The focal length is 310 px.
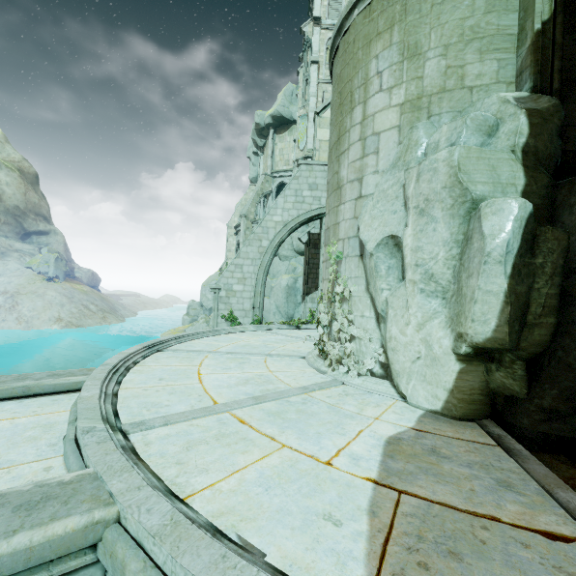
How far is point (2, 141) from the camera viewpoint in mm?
55717

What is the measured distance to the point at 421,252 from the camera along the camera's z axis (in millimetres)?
4481

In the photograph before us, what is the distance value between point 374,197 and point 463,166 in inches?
72.4

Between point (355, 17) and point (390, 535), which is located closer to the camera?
point (390, 535)

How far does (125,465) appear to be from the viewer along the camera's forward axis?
8.38 feet

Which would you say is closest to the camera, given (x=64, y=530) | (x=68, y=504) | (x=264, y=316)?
(x=64, y=530)

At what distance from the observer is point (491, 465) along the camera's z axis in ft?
10.4

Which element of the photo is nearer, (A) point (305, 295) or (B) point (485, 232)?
(B) point (485, 232)

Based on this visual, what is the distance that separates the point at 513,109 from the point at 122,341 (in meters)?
52.9

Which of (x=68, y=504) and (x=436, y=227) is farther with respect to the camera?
(x=436, y=227)

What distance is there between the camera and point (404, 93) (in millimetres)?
5475

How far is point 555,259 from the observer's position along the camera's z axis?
12.0ft

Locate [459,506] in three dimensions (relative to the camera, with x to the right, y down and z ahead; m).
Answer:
(1.40, 1.79, 2.51)

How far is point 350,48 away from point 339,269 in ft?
15.4

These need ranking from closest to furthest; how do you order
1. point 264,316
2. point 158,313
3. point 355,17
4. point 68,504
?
point 68,504
point 355,17
point 264,316
point 158,313

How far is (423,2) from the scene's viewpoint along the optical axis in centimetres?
535

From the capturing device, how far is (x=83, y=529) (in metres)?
1.99

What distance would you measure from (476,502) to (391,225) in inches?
149

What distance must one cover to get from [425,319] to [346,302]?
194 cm

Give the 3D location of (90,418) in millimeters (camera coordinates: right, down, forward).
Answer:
(-2153, 1429, 3381)

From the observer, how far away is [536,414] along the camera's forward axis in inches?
156

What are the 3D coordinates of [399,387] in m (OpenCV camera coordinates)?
(1.80, 1.60, 4.96)

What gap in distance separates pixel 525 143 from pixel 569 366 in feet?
9.62
